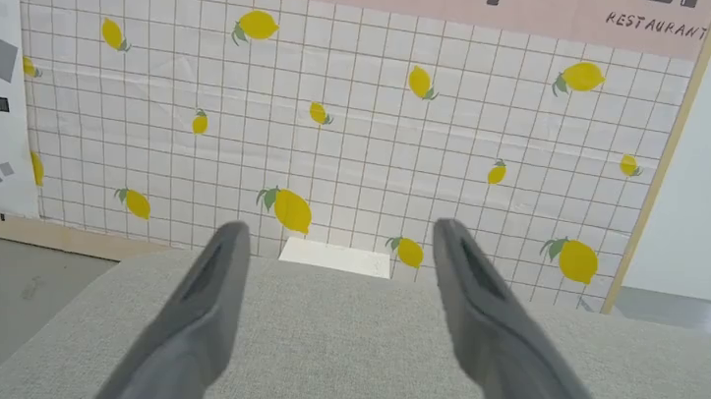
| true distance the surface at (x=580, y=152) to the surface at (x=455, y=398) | 73.3 cm |
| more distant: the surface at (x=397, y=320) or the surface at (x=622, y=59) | the surface at (x=622, y=59) |
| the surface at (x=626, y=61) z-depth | 88.8 cm |
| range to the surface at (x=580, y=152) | 94.7 cm |
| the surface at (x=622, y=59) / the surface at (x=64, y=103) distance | 108.8 cm |
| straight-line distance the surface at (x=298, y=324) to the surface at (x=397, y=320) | 8.9 cm |
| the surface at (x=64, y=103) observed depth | 97.0 cm |
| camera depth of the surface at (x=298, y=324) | 41.1 cm |
